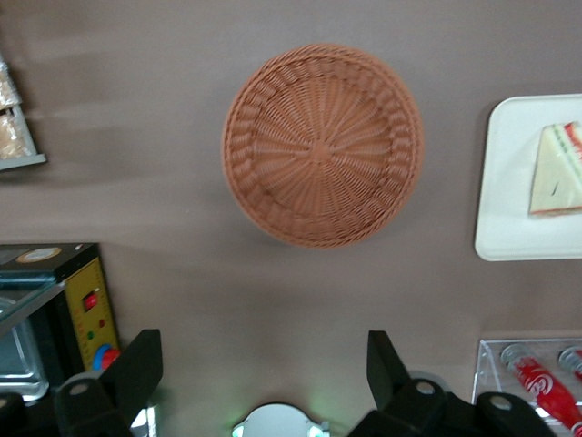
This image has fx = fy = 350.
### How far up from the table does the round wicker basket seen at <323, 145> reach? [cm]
6.0

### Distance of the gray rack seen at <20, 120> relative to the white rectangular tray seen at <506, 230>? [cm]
81.1

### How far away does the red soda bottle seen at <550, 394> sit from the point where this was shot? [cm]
56.9

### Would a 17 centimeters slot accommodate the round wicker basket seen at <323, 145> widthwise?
no

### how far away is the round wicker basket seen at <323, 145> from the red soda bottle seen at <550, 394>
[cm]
54.4

